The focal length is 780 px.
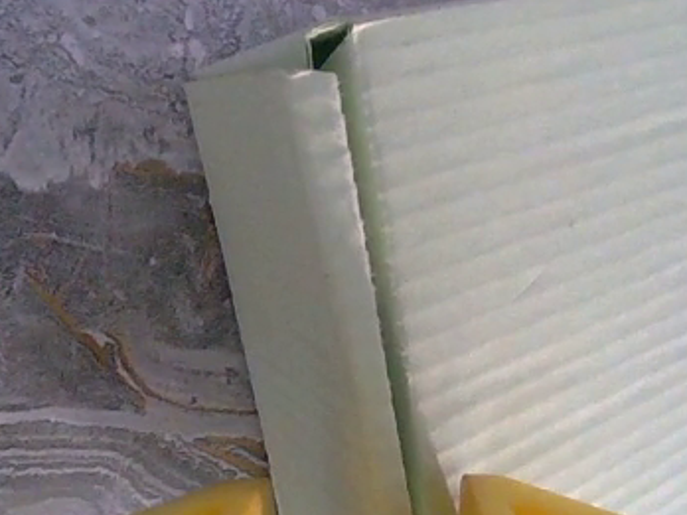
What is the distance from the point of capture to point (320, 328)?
0.294ft

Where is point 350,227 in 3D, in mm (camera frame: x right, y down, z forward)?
(1, -3, 83)

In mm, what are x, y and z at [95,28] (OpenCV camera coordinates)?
(-33, -31, 104)

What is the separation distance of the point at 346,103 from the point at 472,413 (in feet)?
0.13

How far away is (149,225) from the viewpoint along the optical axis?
0.11 meters

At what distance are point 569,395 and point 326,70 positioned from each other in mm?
52

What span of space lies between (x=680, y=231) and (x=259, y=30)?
6.7cm

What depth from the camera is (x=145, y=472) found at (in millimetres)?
117

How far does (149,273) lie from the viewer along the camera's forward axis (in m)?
0.11

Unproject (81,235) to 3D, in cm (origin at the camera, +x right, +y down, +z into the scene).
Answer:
(-3.6, -0.3, 10.7)

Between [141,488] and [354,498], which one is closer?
[354,498]

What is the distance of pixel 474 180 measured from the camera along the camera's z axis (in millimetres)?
89

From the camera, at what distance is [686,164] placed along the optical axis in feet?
0.34

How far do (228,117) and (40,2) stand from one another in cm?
3.0

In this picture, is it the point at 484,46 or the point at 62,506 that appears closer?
the point at 484,46

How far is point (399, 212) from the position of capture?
0.09 meters

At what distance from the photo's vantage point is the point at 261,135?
88 mm

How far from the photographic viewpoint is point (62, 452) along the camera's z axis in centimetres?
11.0

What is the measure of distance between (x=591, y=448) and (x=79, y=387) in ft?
0.23

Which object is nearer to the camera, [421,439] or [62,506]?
[421,439]

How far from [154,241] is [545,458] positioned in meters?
0.06
